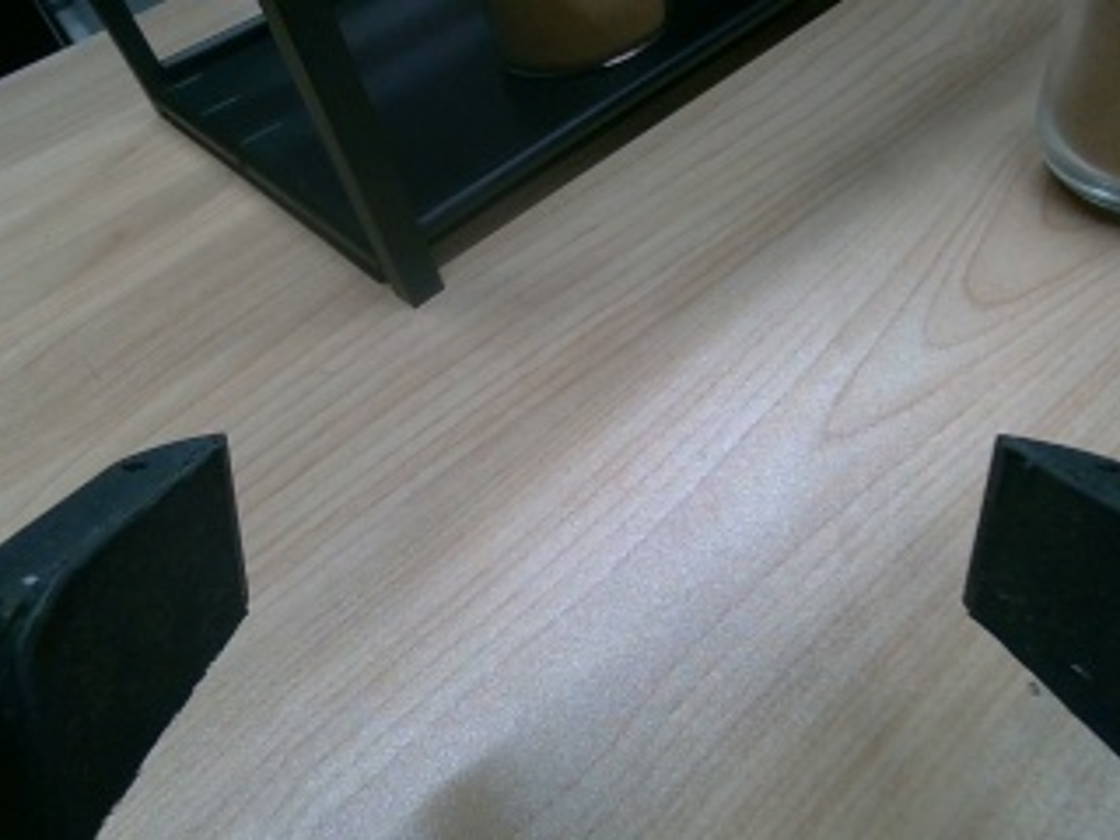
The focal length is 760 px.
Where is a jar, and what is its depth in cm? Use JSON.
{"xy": [565, 36], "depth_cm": 21.4}
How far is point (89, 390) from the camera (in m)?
0.187
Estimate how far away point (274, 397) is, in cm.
17.1
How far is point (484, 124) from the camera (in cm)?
21.1
